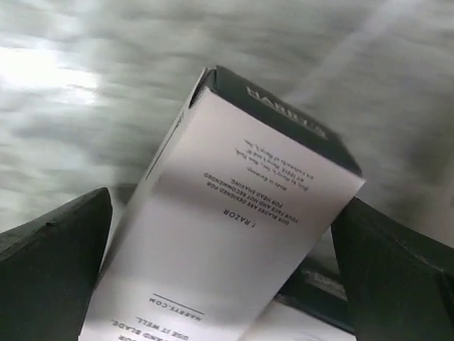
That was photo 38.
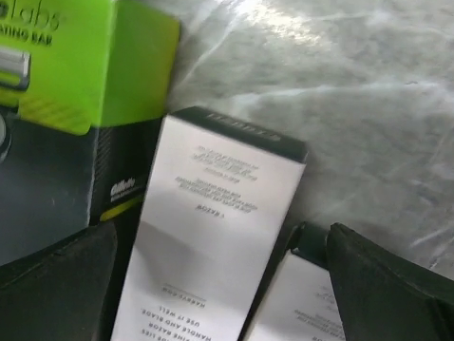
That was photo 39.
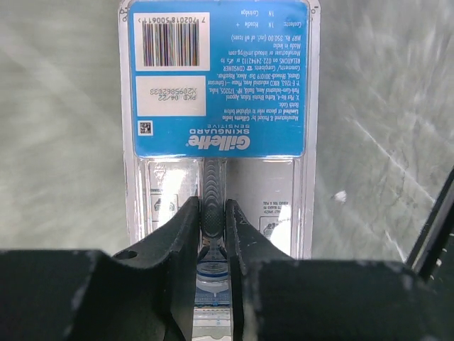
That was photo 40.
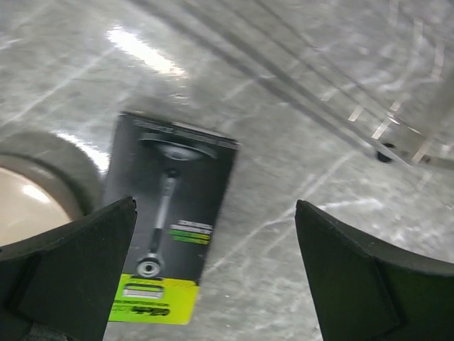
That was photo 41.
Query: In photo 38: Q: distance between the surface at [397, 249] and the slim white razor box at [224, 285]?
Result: 6cm
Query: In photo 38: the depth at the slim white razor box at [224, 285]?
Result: 13cm
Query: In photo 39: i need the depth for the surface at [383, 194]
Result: 16cm
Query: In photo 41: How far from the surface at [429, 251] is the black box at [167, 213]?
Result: 38cm
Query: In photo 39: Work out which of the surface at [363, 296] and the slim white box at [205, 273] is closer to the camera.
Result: the surface at [363, 296]
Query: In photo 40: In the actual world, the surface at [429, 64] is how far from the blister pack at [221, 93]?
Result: 17cm
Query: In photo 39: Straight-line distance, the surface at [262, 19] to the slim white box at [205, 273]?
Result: 11cm
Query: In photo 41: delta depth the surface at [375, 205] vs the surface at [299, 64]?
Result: 7cm
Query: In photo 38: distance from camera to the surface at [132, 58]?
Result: 14cm
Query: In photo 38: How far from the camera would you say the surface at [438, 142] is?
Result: 16cm
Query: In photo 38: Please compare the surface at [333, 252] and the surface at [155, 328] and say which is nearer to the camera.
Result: the surface at [155, 328]
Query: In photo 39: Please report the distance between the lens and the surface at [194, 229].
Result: 15cm
